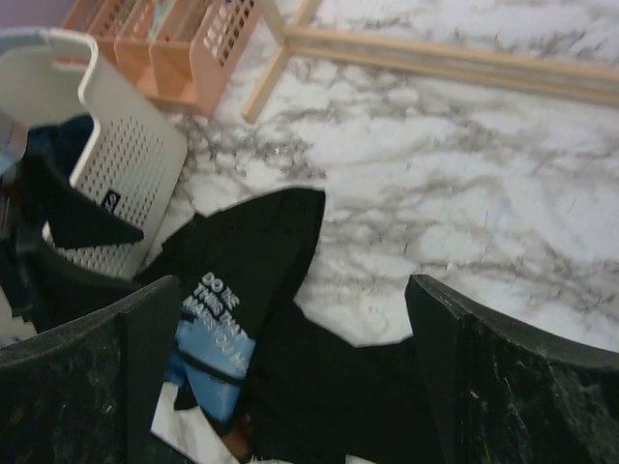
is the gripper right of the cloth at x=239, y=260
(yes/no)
Yes
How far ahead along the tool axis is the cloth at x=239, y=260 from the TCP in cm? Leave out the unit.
17.9
